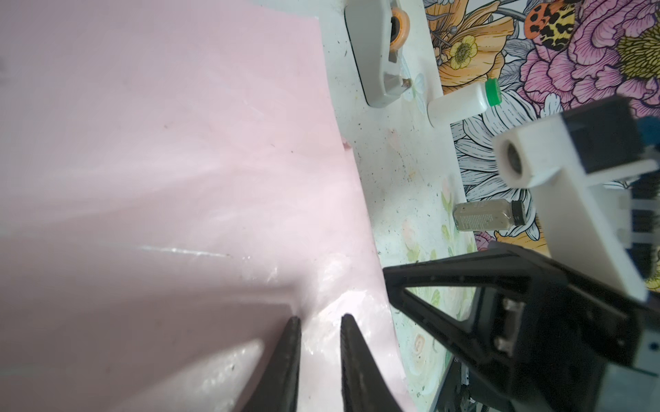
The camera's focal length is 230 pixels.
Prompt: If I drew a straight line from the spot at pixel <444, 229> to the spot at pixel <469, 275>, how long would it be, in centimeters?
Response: 33.0

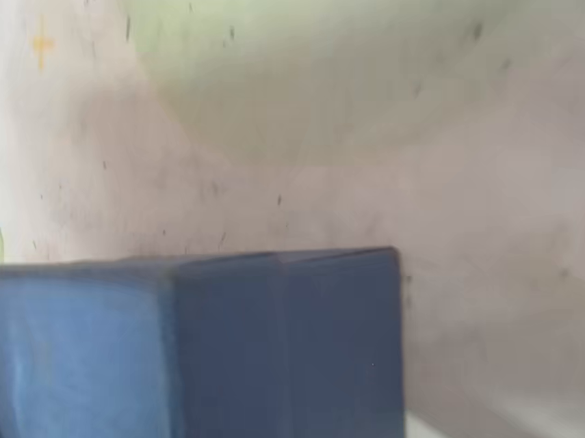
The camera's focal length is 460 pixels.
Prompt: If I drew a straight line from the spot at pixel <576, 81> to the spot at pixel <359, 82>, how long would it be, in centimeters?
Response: 4.6

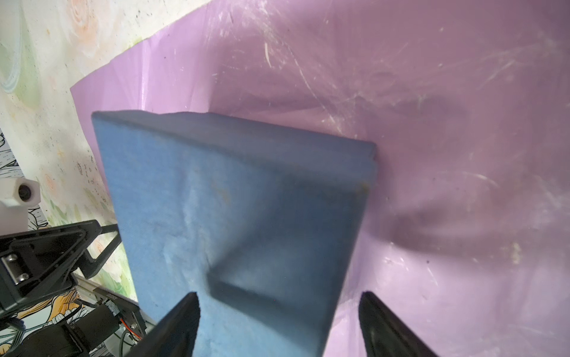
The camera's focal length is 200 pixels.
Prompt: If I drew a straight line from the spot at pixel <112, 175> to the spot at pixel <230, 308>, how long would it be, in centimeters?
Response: 8.7

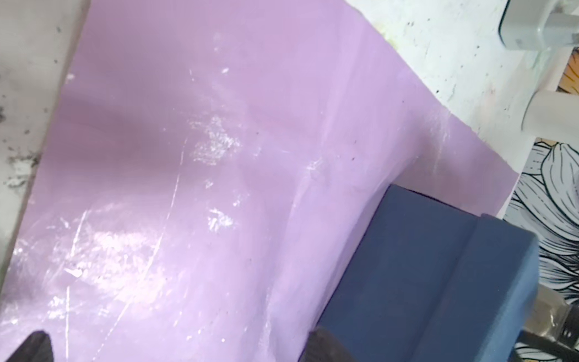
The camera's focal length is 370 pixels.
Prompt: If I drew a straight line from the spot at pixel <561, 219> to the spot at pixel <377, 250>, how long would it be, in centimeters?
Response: 52.4

